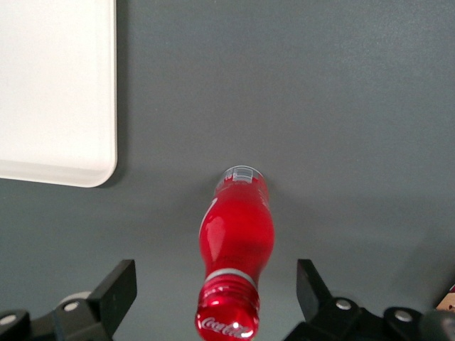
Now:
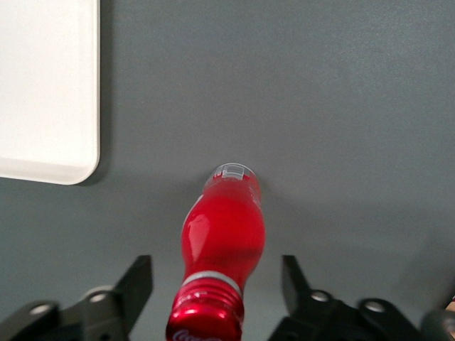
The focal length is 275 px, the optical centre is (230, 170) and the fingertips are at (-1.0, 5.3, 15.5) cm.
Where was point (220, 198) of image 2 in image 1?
[233, 201]
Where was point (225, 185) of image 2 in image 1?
[237, 188]
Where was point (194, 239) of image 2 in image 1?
[212, 240]
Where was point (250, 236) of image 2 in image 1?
[262, 237]
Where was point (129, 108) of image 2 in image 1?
[144, 115]
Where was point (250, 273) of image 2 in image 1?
[262, 269]
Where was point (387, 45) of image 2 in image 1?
[387, 53]
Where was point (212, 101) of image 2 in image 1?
[222, 108]
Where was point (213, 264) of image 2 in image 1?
[232, 263]
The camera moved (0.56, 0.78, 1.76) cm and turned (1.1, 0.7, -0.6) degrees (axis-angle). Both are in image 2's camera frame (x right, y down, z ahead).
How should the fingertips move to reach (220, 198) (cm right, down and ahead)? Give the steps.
In image 1: (233, 201)
Lens distortion: small
Without the rotation = (233, 201) rotated by (-1.1, -0.7, 0.6) degrees = (229, 206)
Shift in x = 229 - 220 = 9 px, too small to triangulate
Depth by eye: about 17.8 cm
Right of the camera = (x - centre x) * depth / focal length = (220 - 230) * 17.8 / 275 = -0.6 cm
Down from the camera = (y - centre y) * depth / focal length = (198 - 170) * 17.8 / 275 = 1.8 cm
From the fingertips = (right, down, depth) - fingertips = (-0.6, 1.8, 17.8) - (-1.0, 5.3, 15.5) = (0.4, -3.5, 2.3) cm
Is that point where the fingertips would close? no
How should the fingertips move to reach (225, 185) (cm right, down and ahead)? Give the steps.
In image 1: (237, 188)
Lens distortion: small
Without the rotation = (237, 188) rotated by (-1.1, -0.7, 0.6) degrees = (233, 193)
Shift in x = 233 - 225 = 8 px, too small to triangulate
Depth by eye: about 20.6 cm
Right of the camera = (x - centre x) * depth / focal length = (225 - 230) * 20.6 / 275 = -0.4 cm
Down from the camera = (y - centre y) * depth / focal length = (185 - 170) * 20.6 / 275 = 1.1 cm
From the fingertips = (right, down, depth) - fingertips = (-0.4, 1.1, 20.6) - (-1.0, 5.3, 15.5) = (0.6, -4.2, 5.1) cm
Is that point where the fingertips would close? no
